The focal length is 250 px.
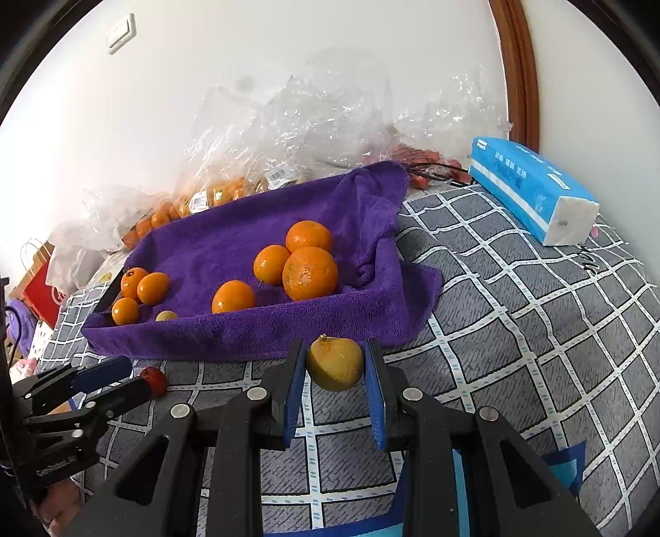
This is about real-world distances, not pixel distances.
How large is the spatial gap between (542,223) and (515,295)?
3.55 inches

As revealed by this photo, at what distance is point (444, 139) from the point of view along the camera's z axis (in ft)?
1.09

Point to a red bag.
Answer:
(38,289)

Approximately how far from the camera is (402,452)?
3.99 inches

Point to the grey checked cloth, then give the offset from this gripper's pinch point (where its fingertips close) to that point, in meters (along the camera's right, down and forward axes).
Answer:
(536,331), offset (0.125, -0.006, -0.009)

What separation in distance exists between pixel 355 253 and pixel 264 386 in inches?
6.11

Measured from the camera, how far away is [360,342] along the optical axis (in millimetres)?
152

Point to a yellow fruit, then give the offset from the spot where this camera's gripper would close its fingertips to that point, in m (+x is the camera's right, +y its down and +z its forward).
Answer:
(335, 365), offset (-0.001, -0.001, -0.026)

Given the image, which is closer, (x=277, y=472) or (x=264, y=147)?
(x=277, y=472)

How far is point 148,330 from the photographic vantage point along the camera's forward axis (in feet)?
0.51

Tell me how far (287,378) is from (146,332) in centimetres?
14.9

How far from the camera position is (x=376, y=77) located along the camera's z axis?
224 mm

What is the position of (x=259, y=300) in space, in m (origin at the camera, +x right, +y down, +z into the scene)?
(-0.062, 0.015, 0.203)

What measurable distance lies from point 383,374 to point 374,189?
0.23 metres

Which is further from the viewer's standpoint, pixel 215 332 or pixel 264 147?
pixel 264 147

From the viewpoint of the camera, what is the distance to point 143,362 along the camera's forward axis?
0.568 ft

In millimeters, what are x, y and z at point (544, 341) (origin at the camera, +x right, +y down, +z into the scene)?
(130, 37, 114)

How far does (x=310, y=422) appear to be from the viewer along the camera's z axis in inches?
4.85

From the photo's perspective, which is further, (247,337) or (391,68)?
(391,68)

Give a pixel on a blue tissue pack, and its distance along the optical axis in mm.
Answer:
(532, 185), 169 mm

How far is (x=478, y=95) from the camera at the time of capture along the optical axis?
27.3 cm
